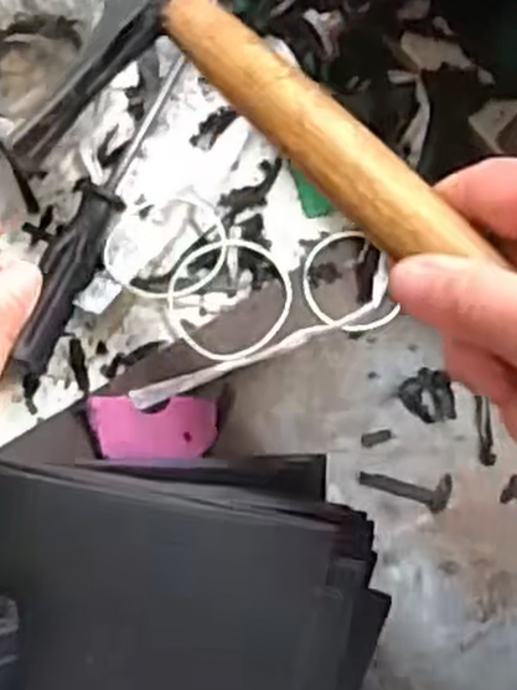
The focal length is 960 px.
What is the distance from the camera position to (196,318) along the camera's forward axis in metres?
0.429

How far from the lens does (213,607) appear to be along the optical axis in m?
0.346

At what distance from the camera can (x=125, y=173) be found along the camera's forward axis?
1.416ft

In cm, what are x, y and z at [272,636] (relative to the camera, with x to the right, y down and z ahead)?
(0.4, 10.3, 34.7)

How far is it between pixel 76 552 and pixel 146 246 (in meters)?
0.148

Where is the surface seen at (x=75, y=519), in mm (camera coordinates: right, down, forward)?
(-65, 61, 337)

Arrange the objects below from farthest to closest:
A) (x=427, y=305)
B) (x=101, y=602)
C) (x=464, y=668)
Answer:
(x=464, y=668), (x=101, y=602), (x=427, y=305)

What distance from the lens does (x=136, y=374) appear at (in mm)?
426

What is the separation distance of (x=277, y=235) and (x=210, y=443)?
98 mm

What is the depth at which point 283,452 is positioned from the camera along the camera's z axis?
0.420m

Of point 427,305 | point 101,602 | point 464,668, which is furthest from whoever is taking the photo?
point 464,668

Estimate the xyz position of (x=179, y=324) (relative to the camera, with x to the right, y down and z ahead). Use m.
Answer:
(-0.036, -0.009, 0.429)

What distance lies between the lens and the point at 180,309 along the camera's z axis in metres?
0.429

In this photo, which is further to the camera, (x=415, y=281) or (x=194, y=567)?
(x=194, y=567)

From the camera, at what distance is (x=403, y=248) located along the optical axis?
279 mm

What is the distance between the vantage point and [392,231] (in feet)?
0.919

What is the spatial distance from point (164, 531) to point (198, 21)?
177mm

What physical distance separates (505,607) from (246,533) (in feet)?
0.453

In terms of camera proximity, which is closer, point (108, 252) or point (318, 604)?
point (318, 604)

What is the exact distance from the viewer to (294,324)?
42.7cm

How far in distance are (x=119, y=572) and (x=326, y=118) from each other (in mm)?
172

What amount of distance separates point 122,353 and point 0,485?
11.0 centimetres
